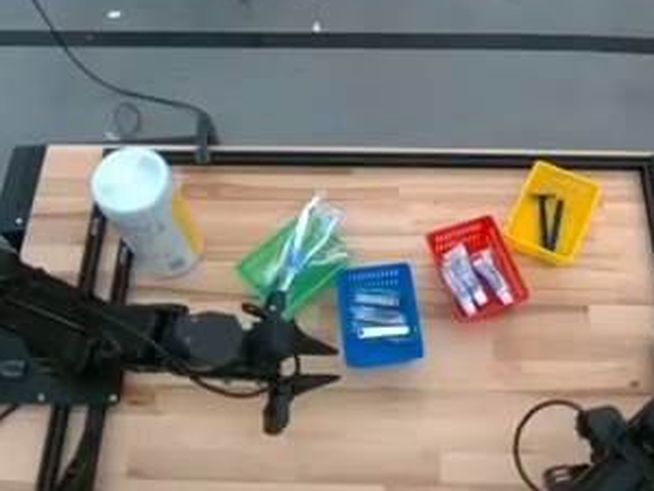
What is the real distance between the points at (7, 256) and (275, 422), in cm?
34.3
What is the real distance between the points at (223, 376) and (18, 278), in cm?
25.8
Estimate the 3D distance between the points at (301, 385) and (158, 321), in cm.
19.0
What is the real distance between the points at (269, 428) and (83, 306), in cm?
25.6
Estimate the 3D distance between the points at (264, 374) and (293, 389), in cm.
4.0
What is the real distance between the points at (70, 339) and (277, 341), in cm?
29.0
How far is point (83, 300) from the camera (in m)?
0.767
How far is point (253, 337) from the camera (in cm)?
84.7
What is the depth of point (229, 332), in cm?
77.7
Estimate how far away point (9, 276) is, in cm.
70.7
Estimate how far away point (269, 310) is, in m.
0.839
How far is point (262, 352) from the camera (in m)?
0.822
